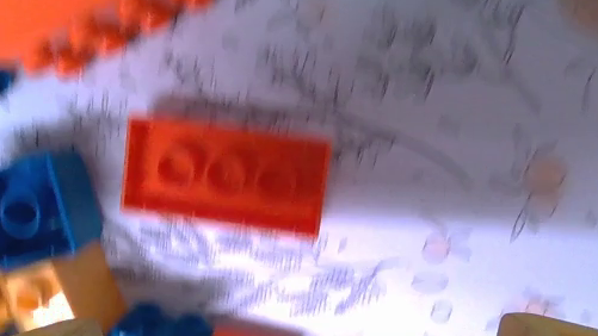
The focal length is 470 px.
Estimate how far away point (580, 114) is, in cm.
15.0
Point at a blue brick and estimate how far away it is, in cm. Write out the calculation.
Position in the image: (32, 211)
Edges: (17, 161), (47, 258)
Apparent size = √((47 - 17)² + (258 - 161)²) = 102 px
Physical size ≈ 3.1 cm
Depth = focal length × physical size / apparent size = 470 × 3.1 / 102 = 14.3 cm
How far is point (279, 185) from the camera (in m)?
0.146
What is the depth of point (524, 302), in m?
0.158
